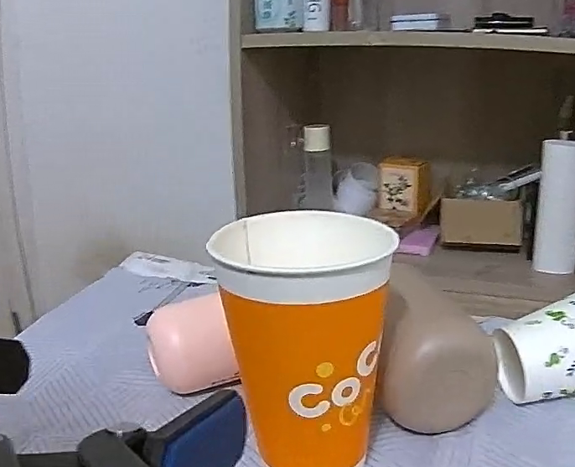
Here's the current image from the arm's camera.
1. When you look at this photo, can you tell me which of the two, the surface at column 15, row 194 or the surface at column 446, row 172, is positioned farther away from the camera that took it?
the surface at column 15, row 194
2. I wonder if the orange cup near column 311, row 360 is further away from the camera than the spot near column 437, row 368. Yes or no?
no
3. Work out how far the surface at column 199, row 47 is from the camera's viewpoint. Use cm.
124.1cm
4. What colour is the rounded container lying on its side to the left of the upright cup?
It is light pink.
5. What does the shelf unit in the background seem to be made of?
It seems to be made of wood or a wood-like board.
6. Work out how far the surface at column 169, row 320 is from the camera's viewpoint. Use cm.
40.4cm
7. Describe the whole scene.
An upright cup with lettering on it stands in front of several containers lying on their sides on a table with a pale covering. Behind them is a shelf unit holding a bottle, small boxes and other items, next to a plain wall. Dark parts of the gripper show at the lower left.
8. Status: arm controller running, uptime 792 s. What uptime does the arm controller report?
The arm controller reports an uptime of 792 s.
